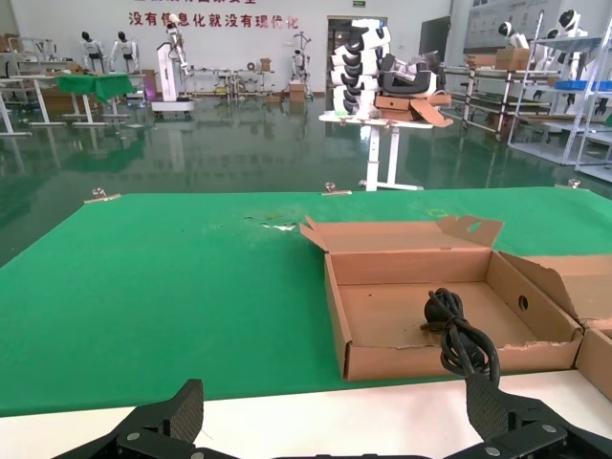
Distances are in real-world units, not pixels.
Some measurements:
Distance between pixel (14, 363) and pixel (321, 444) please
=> approximately 0.34 meters
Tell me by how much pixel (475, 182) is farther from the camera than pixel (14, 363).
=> approximately 2.87 meters
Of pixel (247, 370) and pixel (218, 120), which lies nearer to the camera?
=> pixel (247, 370)
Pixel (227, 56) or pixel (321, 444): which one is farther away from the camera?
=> pixel (227, 56)
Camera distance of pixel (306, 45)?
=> approximately 6.19 meters
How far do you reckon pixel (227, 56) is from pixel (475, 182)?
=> approximately 4.63 meters
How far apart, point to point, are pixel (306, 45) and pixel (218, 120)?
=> approximately 2.23 meters
